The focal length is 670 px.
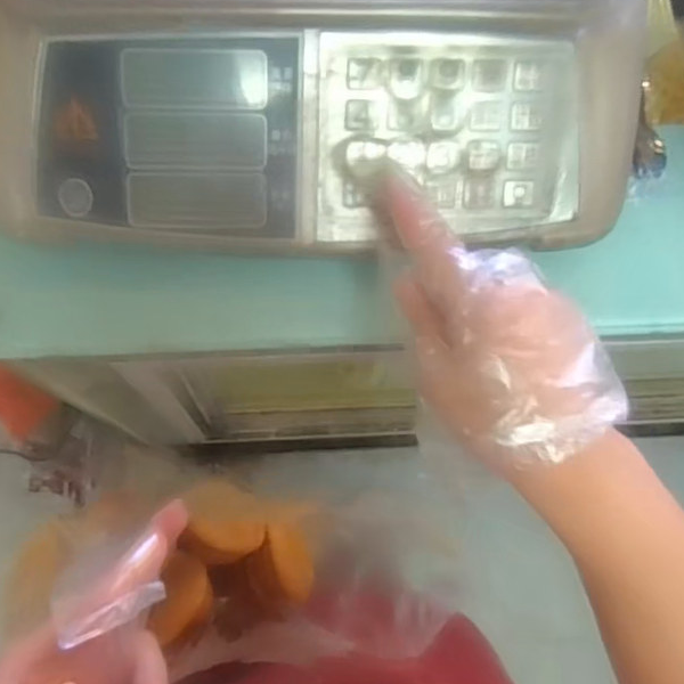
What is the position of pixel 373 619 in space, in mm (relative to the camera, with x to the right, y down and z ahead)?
(20, 212, 525)

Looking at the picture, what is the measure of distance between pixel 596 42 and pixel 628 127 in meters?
0.047

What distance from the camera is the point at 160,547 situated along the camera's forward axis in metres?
0.283

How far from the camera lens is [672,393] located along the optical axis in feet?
3.036

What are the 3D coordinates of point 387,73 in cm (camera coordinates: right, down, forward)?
(2.0, -13.3, 33.2)

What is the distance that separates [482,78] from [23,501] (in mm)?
1130

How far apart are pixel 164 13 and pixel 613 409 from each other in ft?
0.901

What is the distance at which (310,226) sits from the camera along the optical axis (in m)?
0.351

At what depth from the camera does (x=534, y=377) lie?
0.293 metres

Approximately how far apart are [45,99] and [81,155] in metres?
0.031

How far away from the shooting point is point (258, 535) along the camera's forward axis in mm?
525

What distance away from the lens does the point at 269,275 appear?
0.387 meters

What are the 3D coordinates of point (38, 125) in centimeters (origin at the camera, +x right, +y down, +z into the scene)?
(-15.4, -10.9, 32.1)

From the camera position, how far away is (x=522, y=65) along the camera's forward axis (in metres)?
0.338

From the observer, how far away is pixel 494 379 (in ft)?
0.959

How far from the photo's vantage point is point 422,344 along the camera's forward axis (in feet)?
1.030

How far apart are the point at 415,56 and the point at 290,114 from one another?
67 mm
